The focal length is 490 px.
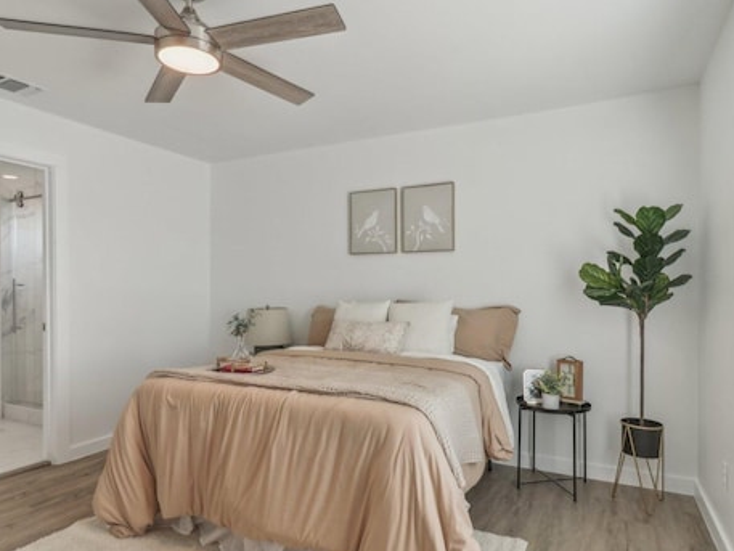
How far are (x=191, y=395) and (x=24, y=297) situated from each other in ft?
11.7

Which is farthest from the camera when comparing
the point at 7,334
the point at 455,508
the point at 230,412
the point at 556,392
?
the point at 7,334

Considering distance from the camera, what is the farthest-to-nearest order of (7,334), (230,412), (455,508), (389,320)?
(7,334), (389,320), (230,412), (455,508)

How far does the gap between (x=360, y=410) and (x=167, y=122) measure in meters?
2.93

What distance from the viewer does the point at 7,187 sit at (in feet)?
15.8

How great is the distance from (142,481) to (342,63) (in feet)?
8.18

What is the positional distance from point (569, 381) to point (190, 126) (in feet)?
11.0

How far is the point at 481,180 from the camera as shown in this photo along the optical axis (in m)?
3.78

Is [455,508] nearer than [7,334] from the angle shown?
Yes

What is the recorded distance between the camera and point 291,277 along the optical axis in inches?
180

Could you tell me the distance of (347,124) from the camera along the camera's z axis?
3.87m

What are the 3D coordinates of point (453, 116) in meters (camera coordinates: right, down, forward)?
(0.64, -1.18, 3.69)

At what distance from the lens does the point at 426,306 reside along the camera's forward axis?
355cm

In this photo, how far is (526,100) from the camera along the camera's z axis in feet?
11.1

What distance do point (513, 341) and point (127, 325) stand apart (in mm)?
3170

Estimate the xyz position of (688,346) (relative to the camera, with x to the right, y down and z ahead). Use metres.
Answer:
(2.03, 0.45, 3.10)

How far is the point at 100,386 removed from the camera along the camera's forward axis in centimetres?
389

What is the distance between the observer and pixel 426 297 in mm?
3933

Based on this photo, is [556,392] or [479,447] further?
[556,392]

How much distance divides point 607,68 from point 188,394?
2.96m

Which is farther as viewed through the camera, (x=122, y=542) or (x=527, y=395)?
(x=527, y=395)

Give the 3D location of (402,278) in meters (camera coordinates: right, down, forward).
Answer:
(0.29, 0.03, 4.05)

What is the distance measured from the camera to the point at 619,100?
3.37 meters
